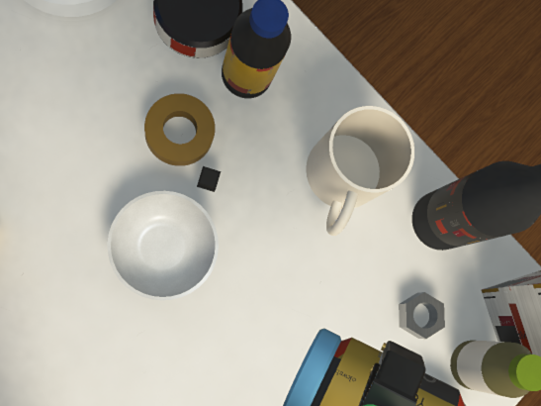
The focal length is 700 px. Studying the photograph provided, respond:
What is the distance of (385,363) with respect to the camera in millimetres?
337

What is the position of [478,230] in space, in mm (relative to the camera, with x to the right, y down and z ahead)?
(174, 23, 588)

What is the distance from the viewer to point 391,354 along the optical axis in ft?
1.117

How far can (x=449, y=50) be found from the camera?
1.786m

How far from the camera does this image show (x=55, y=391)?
618 millimetres

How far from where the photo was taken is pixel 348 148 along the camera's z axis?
699mm

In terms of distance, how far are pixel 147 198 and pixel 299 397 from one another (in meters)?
0.285

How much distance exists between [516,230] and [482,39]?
53.71 inches

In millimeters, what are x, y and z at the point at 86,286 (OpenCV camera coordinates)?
(-169, 77, 638)

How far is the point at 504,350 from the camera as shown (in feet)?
1.993

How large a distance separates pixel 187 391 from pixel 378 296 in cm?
20.4

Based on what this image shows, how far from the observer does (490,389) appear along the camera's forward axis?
2.029ft

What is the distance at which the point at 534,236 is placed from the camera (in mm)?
1742

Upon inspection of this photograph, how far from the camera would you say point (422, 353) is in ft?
2.235

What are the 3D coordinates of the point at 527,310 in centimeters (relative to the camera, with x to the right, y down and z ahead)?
(23.0, 9.6, 62.6)
